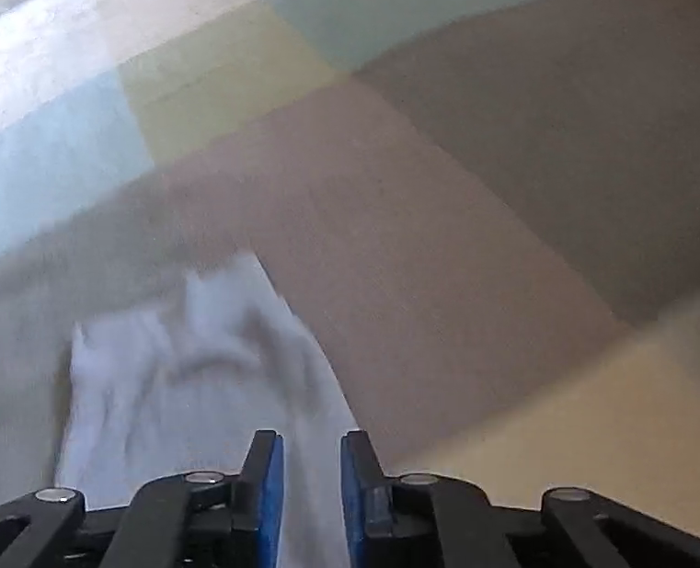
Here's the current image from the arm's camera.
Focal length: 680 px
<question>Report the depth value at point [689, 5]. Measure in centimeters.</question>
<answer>~35.1 cm</answer>
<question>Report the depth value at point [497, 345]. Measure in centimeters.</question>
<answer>~22.6 cm</answer>
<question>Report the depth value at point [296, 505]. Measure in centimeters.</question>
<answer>~20.2 cm</answer>
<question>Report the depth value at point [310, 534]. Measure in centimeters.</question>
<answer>~19.4 cm</answer>
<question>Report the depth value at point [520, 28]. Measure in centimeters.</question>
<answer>~37.0 cm</answer>
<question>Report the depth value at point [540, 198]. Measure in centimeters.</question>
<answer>~26.9 cm</answer>
